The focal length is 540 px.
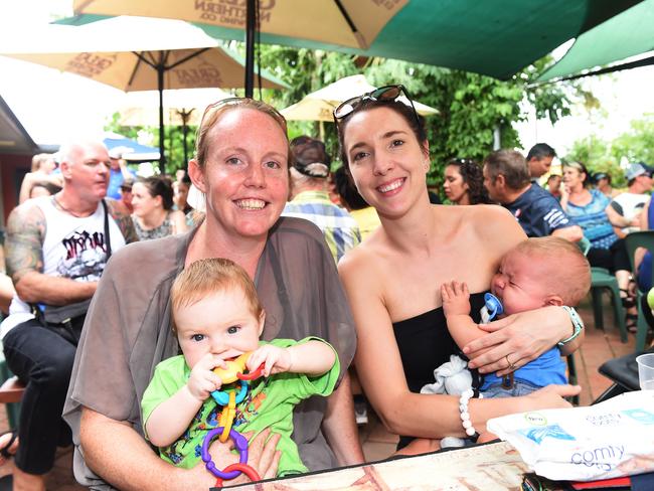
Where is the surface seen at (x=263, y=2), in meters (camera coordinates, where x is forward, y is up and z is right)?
(4.59, 2.07, -0.54)

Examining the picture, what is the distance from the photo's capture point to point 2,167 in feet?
75.9

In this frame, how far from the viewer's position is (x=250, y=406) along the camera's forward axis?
1.61 m

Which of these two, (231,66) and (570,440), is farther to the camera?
(231,66)

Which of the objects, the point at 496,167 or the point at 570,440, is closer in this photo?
the point at 570,440

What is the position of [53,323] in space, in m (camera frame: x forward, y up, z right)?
(3.37, -0.49, -1.70)

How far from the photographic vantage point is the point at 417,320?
7.18 feet

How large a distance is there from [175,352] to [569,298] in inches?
59.9

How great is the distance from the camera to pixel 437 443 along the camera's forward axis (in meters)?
2.03

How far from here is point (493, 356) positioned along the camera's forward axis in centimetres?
190

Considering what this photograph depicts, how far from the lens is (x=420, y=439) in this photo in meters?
2.06

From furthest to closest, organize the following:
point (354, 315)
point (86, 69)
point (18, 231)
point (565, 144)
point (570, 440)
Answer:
point (565, 144) → point (86, 69) → point (18, 231) → point (354, 315) → point (570, 440)

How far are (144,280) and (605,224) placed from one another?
6.92m

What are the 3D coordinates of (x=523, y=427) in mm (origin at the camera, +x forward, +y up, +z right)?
(1023, -345, 373)

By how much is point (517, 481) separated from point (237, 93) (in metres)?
16.6

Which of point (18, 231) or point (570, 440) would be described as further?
point (18, 231)

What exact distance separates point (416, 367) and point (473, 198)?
11.3 feet

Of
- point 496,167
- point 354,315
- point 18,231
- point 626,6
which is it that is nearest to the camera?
point 354,315

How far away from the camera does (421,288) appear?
2242 mm

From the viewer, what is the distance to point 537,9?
444 cm

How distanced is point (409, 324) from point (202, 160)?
40.6 inches

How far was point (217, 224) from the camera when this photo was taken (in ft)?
6.25

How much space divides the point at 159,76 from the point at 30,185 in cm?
258
